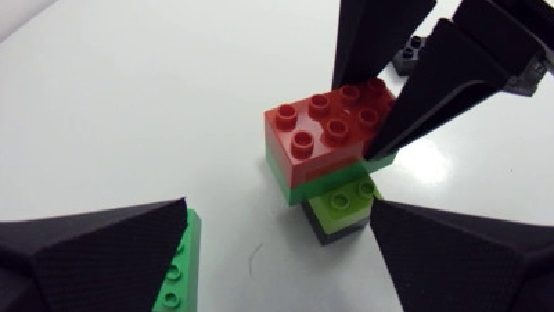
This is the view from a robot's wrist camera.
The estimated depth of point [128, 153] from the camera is 23 cm.
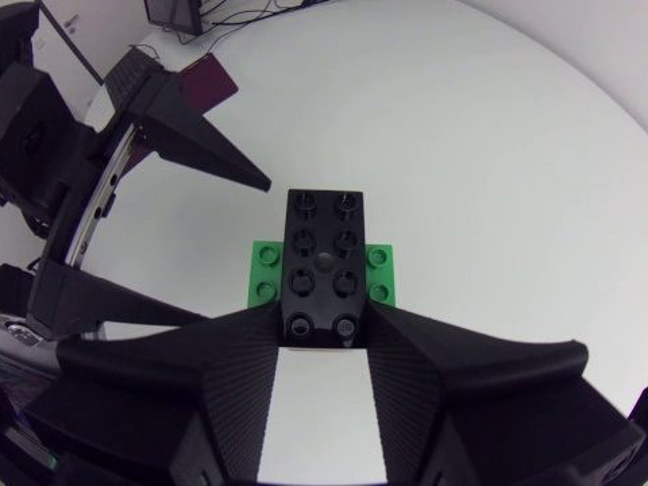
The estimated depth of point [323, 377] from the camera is 27 cm.
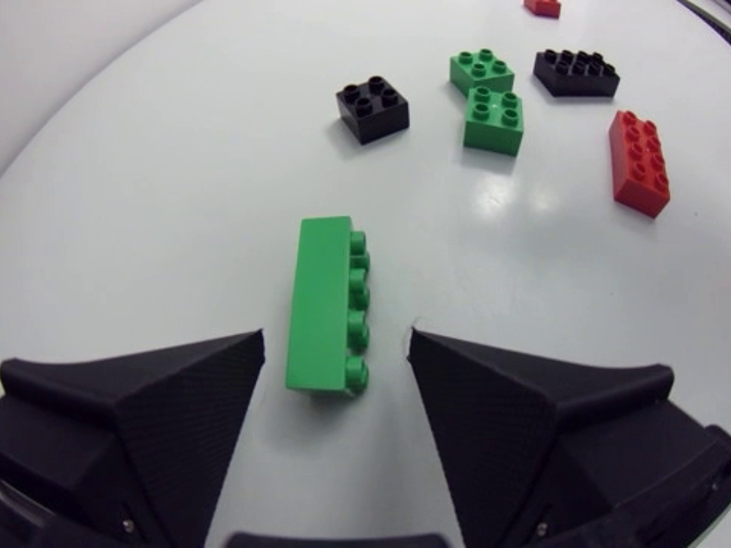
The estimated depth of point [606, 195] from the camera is 15 cm.
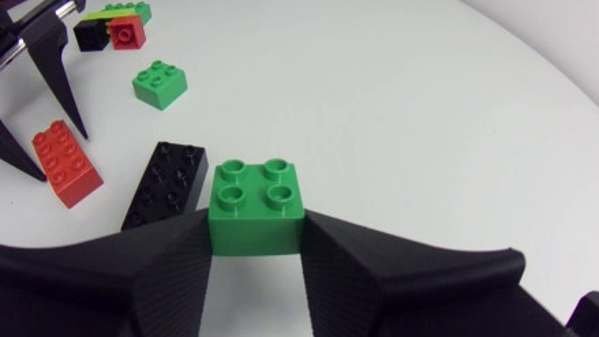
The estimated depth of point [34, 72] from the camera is 24 cm.
